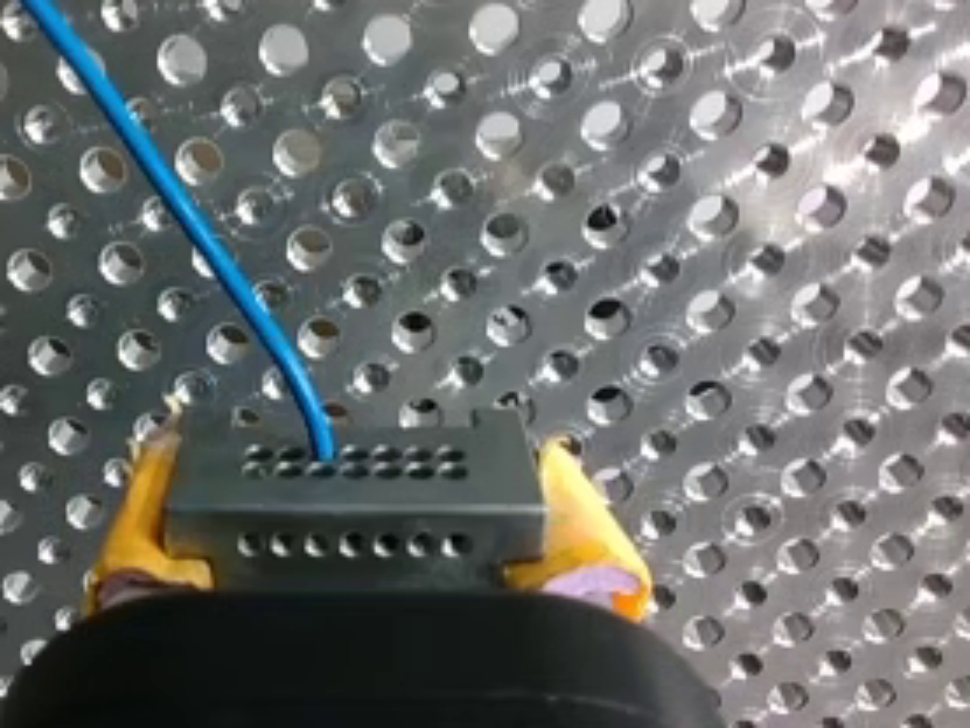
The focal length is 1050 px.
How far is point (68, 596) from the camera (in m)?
0.257
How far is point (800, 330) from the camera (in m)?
0.216
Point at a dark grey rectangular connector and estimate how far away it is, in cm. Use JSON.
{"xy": [407, 516], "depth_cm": 11.3}
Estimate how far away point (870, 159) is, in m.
0.203
